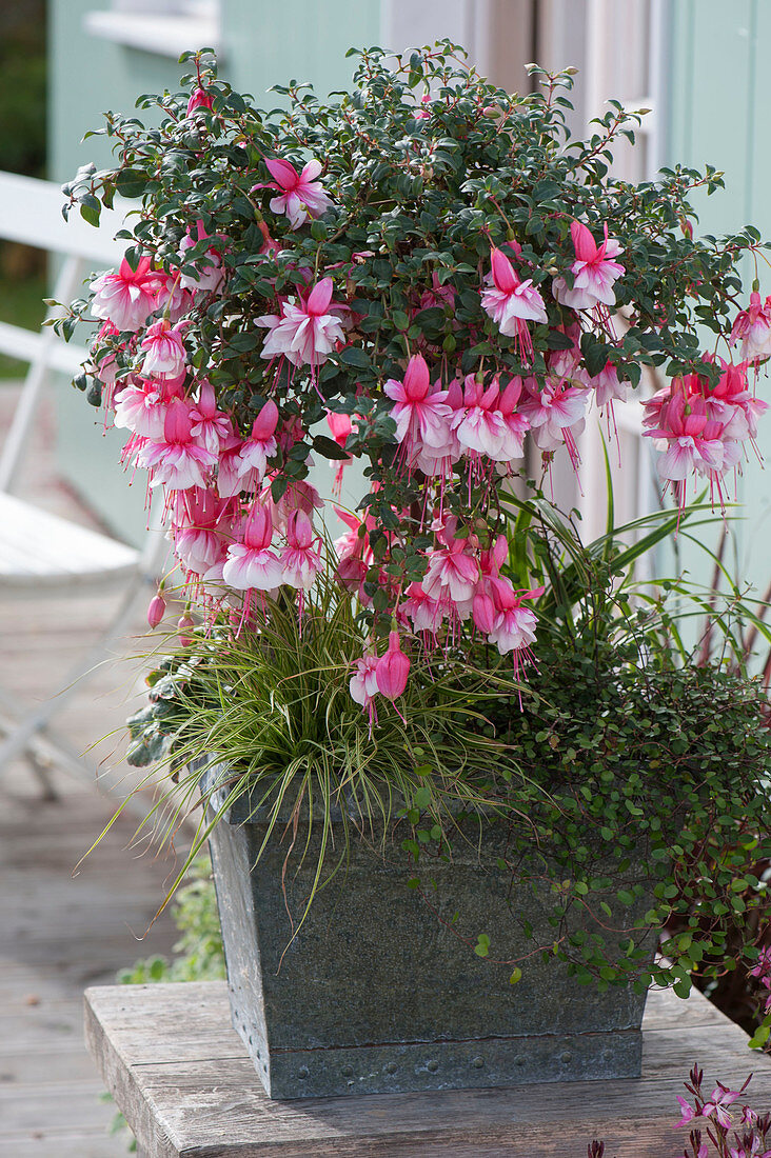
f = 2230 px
Looking at this picture, how long is the pink fuchsia flower near (513, 303)? (in centimetres) Format: JSON
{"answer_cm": 8}

how far is the pink fuchsia flower near (513, 303) from the metal planter near (400, 977) in real life
(in centimetres) Format: JSON
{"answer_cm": 53}

